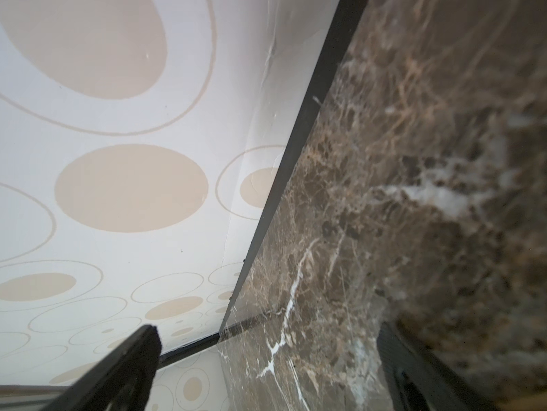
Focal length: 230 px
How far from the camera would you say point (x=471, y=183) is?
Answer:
6.3 centimetres
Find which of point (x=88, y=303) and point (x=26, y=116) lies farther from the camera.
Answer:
point (x=88, y=303)
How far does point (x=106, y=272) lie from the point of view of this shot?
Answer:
25.6 centimetres
